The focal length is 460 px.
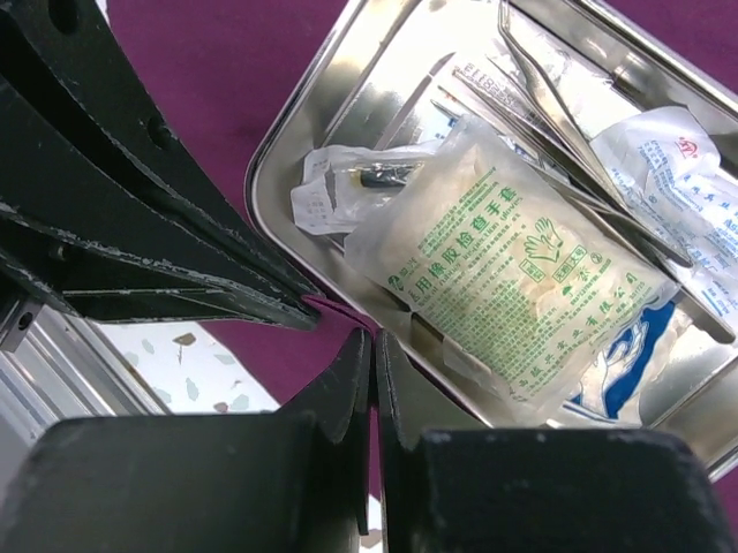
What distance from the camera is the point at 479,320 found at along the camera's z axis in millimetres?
196

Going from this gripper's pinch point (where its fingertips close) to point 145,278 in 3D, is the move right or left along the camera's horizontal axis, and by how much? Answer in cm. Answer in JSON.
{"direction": "left", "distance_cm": 7.0}

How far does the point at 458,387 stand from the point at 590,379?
0.205 ft

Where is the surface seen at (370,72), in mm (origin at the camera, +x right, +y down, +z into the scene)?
(-4, -109, 233)

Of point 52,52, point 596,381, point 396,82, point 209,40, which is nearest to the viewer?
point 52,52

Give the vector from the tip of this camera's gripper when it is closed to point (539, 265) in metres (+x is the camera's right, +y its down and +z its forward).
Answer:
(0.068, -0.025, 0.037)

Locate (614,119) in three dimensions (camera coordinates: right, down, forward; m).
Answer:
(0.107, -0.075, 0.203)

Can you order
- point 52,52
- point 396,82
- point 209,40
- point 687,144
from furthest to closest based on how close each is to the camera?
point 209,40 → point 396,82 → point 687,144 → point 52,52

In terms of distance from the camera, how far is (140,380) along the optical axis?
1.035 feet

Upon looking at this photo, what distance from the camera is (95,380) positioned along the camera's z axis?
328mm

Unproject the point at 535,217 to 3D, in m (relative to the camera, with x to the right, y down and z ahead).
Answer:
(0.065, -0.028, 0.188)

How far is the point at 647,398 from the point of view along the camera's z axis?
0.22 m

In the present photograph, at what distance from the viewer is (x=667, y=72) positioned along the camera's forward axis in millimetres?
166

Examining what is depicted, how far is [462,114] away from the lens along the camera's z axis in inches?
8.57

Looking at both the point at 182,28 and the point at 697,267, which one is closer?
the point at 697,267

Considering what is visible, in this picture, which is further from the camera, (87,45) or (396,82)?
(396,82)

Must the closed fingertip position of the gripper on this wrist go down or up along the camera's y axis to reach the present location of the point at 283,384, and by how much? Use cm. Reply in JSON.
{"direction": "down", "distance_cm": 4.4}

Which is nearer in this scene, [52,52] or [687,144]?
[52,52]

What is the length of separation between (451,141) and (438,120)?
0.02m

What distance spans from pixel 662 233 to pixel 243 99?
0.23 meters

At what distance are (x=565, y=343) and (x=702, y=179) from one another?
3.38 inches

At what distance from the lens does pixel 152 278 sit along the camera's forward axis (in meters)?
0.14

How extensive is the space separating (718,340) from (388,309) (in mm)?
157

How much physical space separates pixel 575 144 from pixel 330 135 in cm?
12.4

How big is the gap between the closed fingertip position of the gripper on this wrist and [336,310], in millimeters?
16

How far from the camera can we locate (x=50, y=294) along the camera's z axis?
131mm

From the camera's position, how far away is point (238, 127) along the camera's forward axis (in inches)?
10.24
